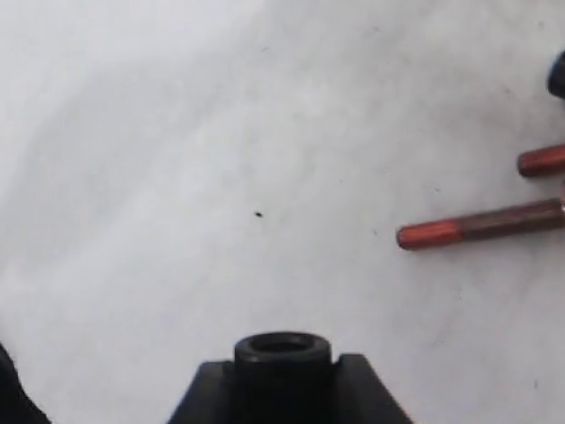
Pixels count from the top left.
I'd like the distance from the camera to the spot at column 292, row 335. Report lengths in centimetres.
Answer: about 11.7cm
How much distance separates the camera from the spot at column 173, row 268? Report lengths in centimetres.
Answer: about 32.8cm
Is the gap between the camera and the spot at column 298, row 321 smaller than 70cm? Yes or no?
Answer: yes
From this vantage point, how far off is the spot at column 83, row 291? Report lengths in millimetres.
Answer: about 365mm
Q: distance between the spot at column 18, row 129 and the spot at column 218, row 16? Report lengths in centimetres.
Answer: about 19.2cm
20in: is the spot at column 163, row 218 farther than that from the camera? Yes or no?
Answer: no
